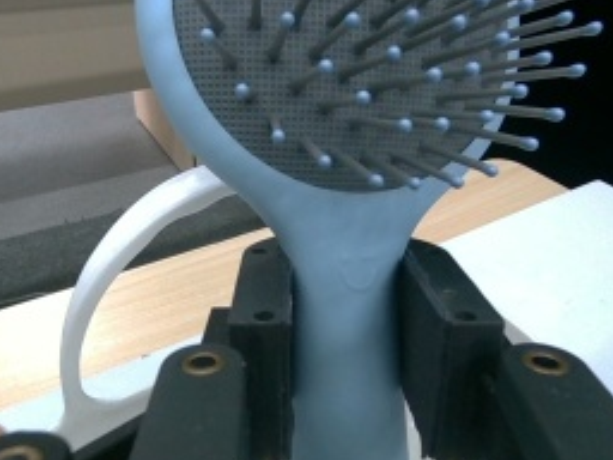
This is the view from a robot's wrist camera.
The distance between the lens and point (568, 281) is 342 millimetres.
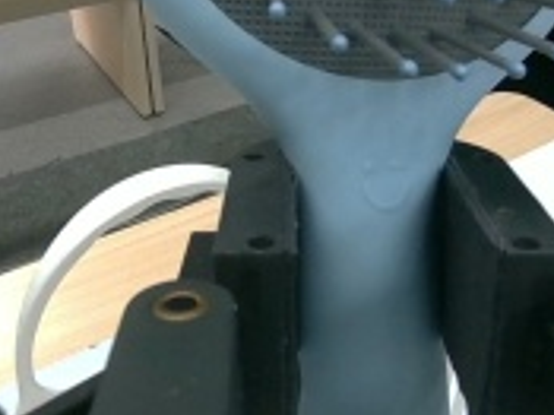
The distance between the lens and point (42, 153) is 1735 millimetres.
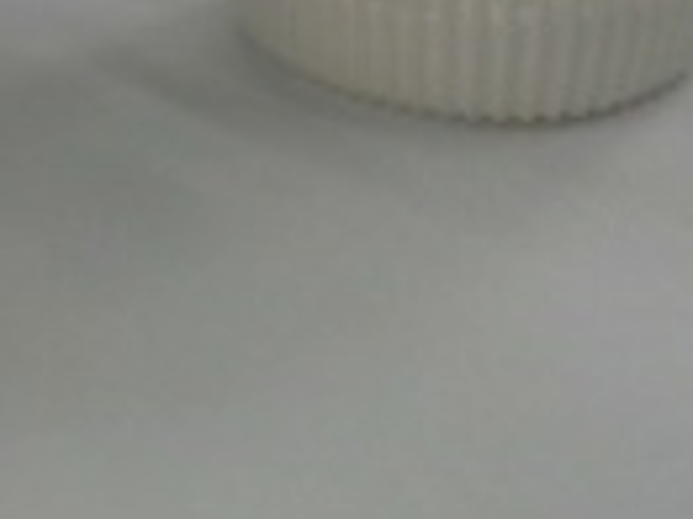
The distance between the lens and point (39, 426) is 227 millimetres.
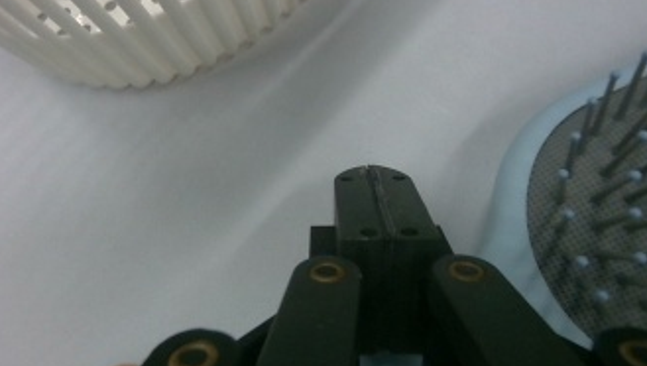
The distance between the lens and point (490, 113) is 128 millimetres.
